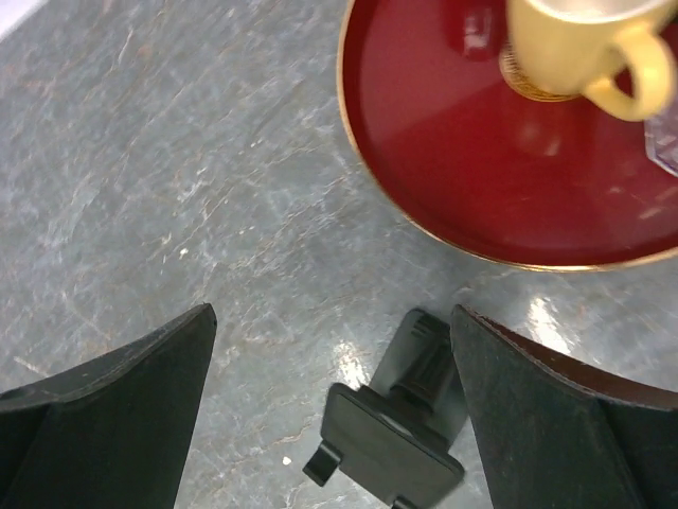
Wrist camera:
<question>what sideways move puts the gripper in line with the black wedge stand at (389, 432)?</question>
<answer>Right by 24 mm</answer>
